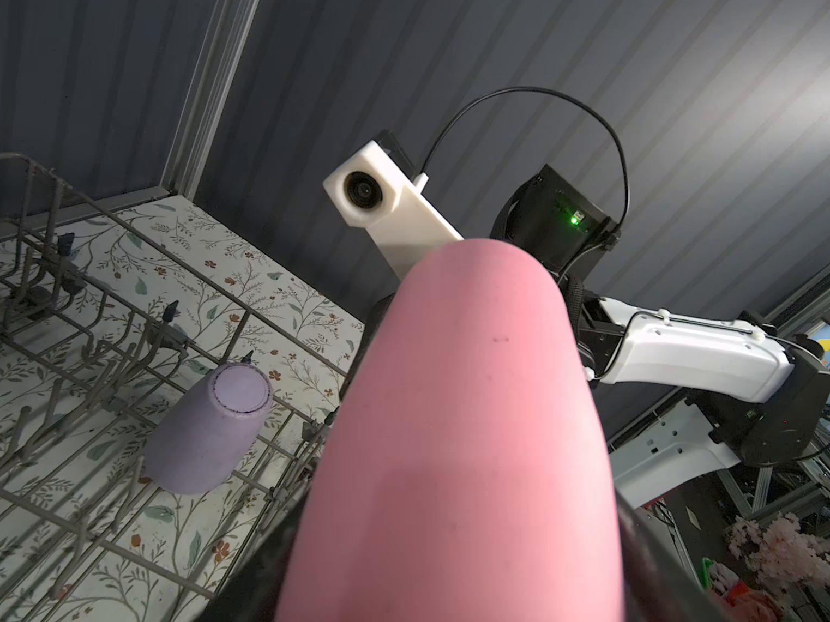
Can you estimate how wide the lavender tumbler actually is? The lavender tumbler has a width of 7 cm.
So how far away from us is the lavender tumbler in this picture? The camera sees the lavender tumbler at a depth of 30 cm.
